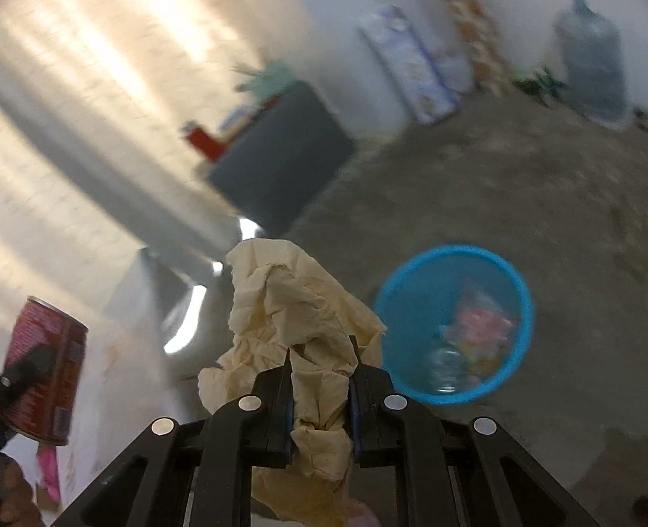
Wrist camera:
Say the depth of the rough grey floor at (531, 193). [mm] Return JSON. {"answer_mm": 619}
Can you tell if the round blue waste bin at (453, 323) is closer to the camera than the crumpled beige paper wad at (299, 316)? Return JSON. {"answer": false}
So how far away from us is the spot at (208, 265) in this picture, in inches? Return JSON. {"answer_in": 50.6}
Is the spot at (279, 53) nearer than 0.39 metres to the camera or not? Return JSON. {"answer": false}
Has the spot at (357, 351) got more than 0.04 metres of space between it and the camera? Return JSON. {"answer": true}
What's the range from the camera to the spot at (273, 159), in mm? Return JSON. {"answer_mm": 1046}
